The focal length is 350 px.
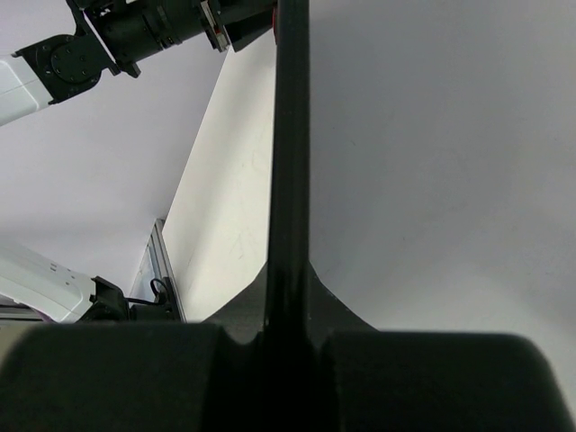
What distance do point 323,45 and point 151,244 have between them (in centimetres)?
60.2

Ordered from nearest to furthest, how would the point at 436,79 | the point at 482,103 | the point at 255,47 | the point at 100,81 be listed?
the point at 482,103 < the point at 436,79 < the point at 255,47 < the point at 100,81

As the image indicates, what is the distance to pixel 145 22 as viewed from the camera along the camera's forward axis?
38.8 centimetres

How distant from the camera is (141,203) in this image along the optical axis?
79.0 centimetres

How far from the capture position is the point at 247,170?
0.49 meters

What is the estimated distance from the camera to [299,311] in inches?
3.02

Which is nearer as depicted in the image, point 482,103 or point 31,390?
point 31,390

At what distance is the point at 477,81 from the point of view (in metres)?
0.23

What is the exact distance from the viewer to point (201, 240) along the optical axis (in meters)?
0.58

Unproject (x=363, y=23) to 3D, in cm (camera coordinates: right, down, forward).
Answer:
(7.4, -19.6, 34.6)

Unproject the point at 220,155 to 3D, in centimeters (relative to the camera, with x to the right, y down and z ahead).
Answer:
(-11.5, -11.1, 59.1)

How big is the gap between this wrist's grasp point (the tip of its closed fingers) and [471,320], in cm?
12.7

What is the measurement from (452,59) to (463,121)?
0.174 ft

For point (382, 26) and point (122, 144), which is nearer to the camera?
point (382, 26)

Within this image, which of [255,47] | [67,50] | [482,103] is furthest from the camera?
[255,47]

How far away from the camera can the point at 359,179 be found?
0.30 metres

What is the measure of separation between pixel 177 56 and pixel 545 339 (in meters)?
0.73

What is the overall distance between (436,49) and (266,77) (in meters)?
0.29

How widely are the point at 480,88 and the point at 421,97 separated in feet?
0.15

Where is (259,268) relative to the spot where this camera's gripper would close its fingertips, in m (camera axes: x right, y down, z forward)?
(-0.033, 0.038, 0.258)

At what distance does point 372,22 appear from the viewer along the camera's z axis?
13.17 inches

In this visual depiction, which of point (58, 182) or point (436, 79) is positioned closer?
point (436, 79)

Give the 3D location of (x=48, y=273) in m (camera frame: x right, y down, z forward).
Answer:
(-0.322, 0.070, 0.465)

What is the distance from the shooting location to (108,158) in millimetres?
716

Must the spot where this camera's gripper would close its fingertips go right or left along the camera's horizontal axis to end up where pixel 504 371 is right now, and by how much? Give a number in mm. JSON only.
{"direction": "right", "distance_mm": 20}

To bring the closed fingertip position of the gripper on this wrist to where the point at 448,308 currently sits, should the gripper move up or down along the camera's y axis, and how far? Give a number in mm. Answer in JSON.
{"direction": "down", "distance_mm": 36}

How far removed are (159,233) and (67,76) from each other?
0.46m
